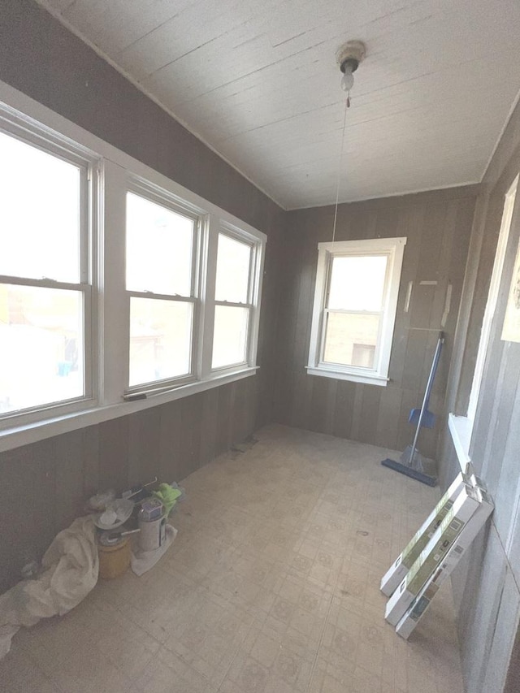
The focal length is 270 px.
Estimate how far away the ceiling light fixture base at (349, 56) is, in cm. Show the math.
Opposite edges: (352, 39), (352, 73)
Actual size ≈ 15.5 cm
Apparent size = 73 - 39 = 34 px
Distance = focal length * actual size / apparent size = 270 * 15.5 / 34 = 123.1 cm
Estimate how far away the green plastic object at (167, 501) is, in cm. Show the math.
Opposite edges: (181, 490), (164, 514)
Actual size ≈ 19.1 cm
Apparent size = sqrt((181 - 164)^2 + (514 - 490)^2) = 29 px
Distance = focal length * actual size / apparent size = 270 * 19.1 / 29 = 177.8 cm
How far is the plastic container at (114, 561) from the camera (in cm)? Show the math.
Opposite edges: (114, 541), (114, 578)
Actual size ≈ 18.8 cm
Apparent size = 578 - 541 = 37 px
Distance = focal length * actual size / apparent size = 270 * 18.8 / 37 = 137.2 cm
